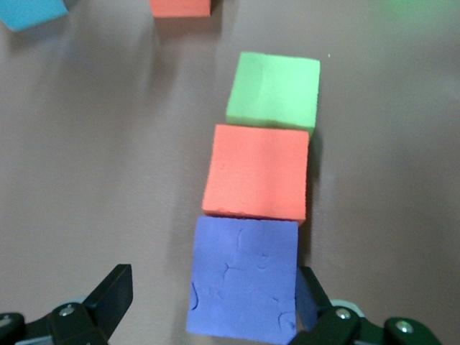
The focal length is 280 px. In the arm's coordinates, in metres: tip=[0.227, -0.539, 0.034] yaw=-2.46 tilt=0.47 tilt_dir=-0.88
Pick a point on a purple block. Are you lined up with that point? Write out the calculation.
Purple block: pixel (244, 281)
Where the gripper would land: (214, 281)
Offset right in the image ≈ 0.017 m
Offset up in the image ≈ -0.001 m
Image right, in the arm's axes = (cos(yaw), sin(yaw)) = (cos(-2.46), sin(-2.46)) = (-0.777, -0.630)
Image up, in the arm's axes = (-sin(yaw), cos(yaw)) = (0.630, -0.777)
Move = offset right × image right + offset up × image up = 0.017 × (-0.777, -0.630) + (-0.001) × (0.630, -0.777) = (-0.014, -0.010) m
Target = tip + move = (0.227, -0.539) + (-0.014, -0.010) = (0.213, -0.549) m
Length of the move = √((-0.014)² + (-0.010)²) = 0.017 m
Lined up (within 0.02 m)? 0.017 < 0.02, so yes
